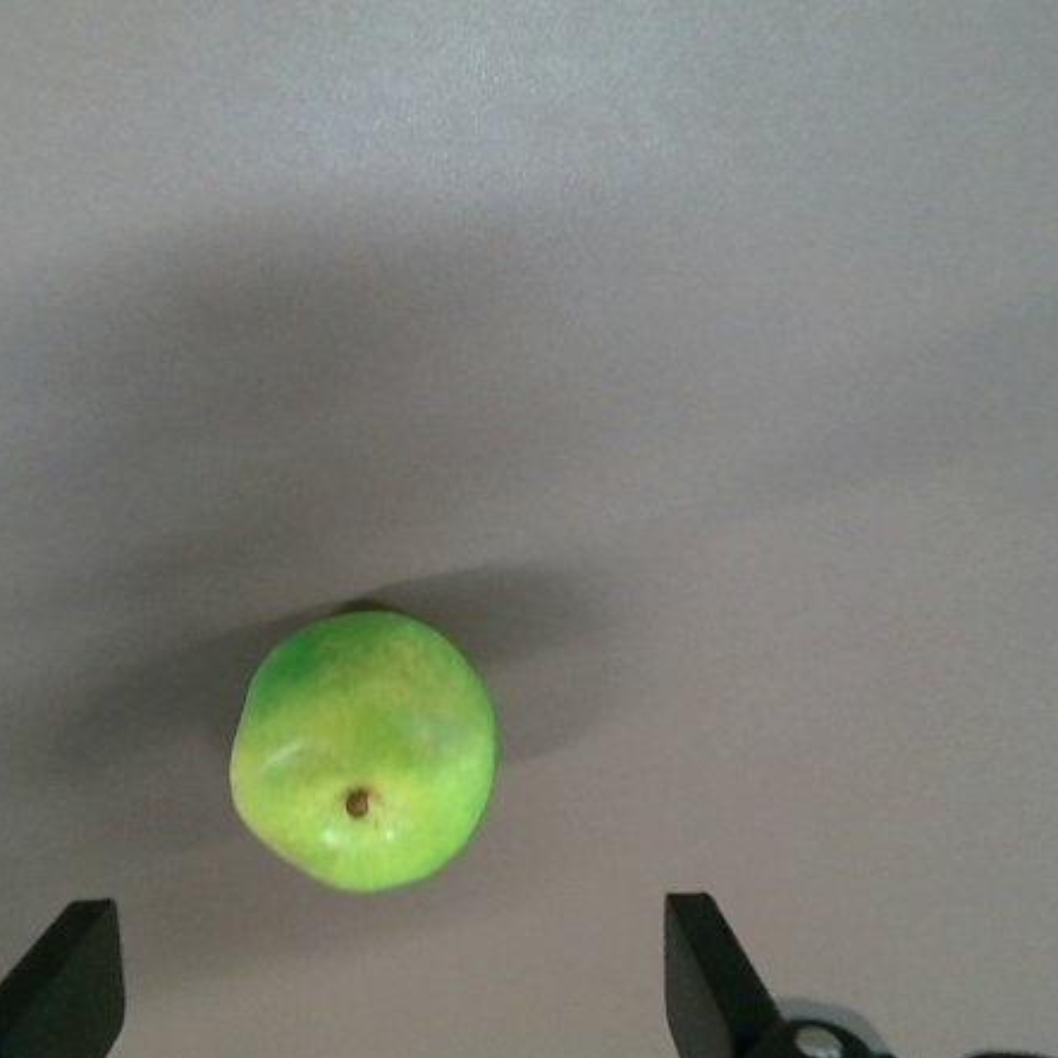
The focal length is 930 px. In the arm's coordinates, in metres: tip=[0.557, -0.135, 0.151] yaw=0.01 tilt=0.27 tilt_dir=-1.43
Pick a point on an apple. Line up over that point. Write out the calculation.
Apple: at (368, 746)
Spot straight below the gripper: (398, 612)
Error right in the image ≈ -0.009 m
Error up in the image ≈ -0.022 m
Image right, in the arm's axes = (cos(yaw), sin(yaw)) = (cos(0.01), sin(0.01)) = (1.000, 0.010)
Image up, in the arm's axes = (-sin(yaw), cos(yaw)) = (-0.010, 1.000)
Move = error right · image right + error up · image up = -0.009 · (1.000, 0.010) + (-0.022) · (-0.010, 1.000) = (-0.009, -0.022) m
Target = tip + move = (0.557, -0.135) + (-0.009, -0.022) = (0.548, -0.157) m
Length of the move = √((-0.009)² + (-0.022)²) = 0.024 m
Lined up before the move (within 0.02 m)? 0.024 ≥ 0.02, so no
